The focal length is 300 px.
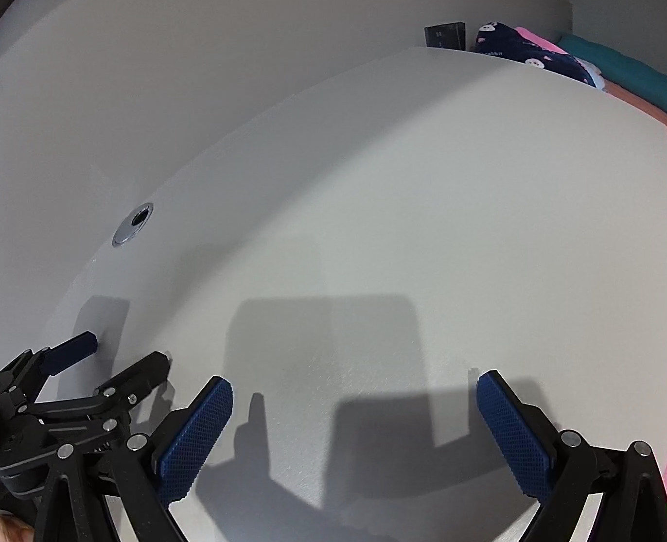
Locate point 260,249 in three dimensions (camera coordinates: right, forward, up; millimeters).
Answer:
(-43, 171, 13)

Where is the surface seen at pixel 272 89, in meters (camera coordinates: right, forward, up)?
(-0.085, 0.340, 0.244)

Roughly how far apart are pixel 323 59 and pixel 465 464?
0.48 metres

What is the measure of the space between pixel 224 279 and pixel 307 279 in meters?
0.05

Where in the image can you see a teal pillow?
(645, 82)

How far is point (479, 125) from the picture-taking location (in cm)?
20.8

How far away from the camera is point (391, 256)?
14.4cm

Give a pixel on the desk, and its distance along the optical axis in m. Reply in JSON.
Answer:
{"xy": [451, 209], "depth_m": 0.155}

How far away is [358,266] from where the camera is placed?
0.477ft

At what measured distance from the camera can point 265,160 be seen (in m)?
0.25

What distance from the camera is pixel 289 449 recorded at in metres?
0.10

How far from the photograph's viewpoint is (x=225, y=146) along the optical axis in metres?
0.30

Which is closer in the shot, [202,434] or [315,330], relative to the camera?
[202,434]

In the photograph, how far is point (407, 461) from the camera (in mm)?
87

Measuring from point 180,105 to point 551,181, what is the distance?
0.37 metres

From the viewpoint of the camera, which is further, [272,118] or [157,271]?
[272,118]

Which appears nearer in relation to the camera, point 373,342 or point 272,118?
point 373,342

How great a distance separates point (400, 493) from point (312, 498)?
0.03 meters

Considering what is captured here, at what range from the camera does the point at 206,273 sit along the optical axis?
0.566ft
